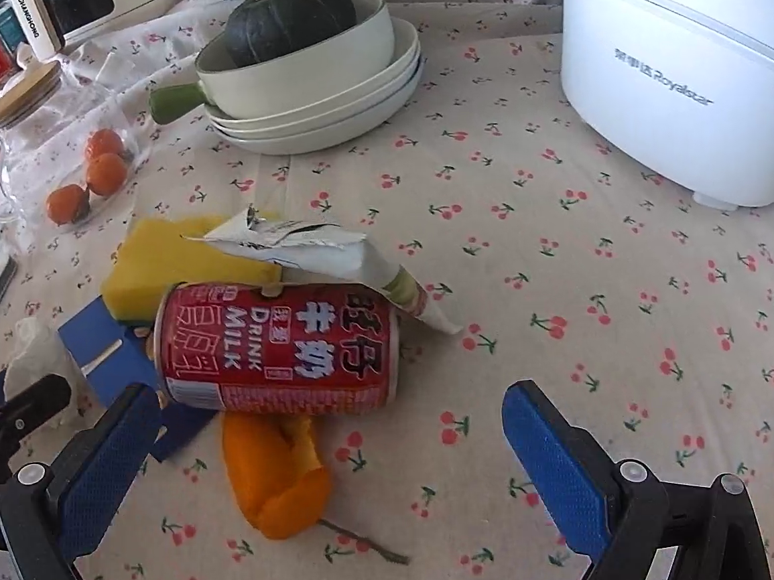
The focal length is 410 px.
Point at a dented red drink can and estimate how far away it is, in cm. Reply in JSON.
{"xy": [275, 348], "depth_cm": 13.5}
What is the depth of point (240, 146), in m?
0.286
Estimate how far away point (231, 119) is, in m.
0.271
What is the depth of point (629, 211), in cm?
19.4
